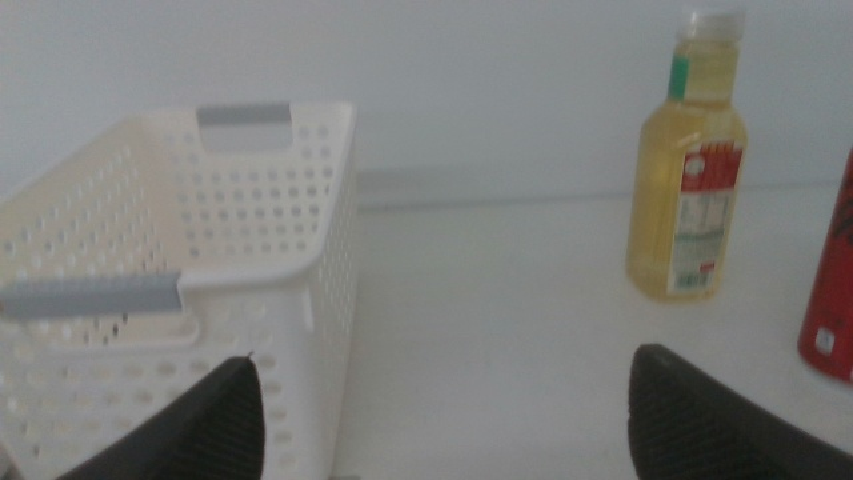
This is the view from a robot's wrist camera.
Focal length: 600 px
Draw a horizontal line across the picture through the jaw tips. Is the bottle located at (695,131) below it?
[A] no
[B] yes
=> [A]
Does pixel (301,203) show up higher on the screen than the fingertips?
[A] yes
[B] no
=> [A]
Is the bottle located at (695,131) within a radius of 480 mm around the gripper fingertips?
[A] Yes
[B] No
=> [A]
